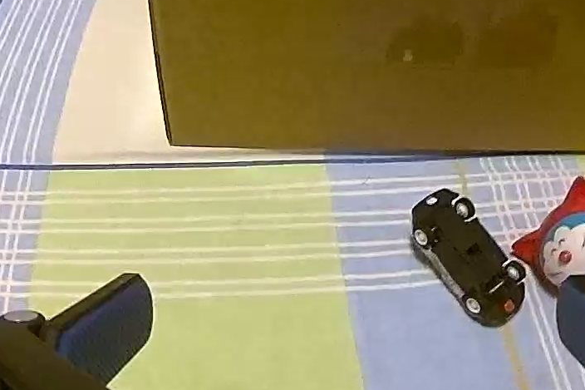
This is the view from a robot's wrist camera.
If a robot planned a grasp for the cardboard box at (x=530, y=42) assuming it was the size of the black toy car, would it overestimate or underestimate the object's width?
underestimate
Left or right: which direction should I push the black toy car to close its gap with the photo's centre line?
left
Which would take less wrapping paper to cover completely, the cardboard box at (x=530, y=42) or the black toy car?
the black toy car
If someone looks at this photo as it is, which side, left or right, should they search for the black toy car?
right
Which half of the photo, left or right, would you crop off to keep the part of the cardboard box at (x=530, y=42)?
left
